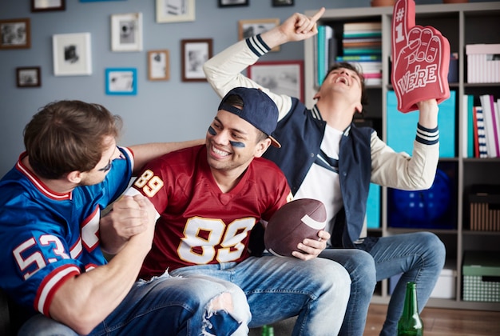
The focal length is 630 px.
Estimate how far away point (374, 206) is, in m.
3.84
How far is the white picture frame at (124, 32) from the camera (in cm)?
465.6
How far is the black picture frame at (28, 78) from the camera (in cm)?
491.4
